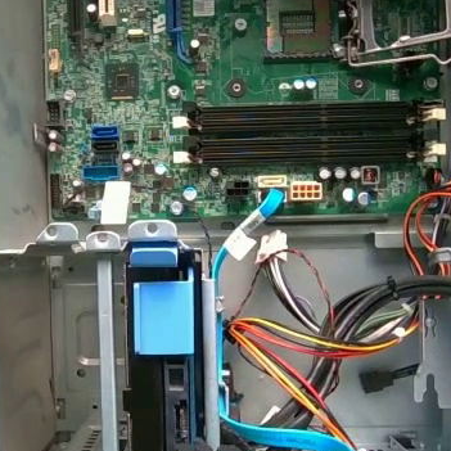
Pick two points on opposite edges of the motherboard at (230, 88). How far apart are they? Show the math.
Real size: about 24.2 cm
Opposite edges: (48, 88), (440, 88)
Size in pixels = 440 - 48 = 392 px
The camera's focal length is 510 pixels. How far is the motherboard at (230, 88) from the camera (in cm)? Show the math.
Distance = focal length * real size / size in pixels = 510 * 24.2 / 392 = 31.5 cm
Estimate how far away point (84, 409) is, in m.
0.338
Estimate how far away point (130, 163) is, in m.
0.309
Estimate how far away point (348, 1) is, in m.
0.305
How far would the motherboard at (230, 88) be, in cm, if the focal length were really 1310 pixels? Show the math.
Distance = focal length * real size / size in pixels = 1310 * 24.2 / 392 = 80.9 cm
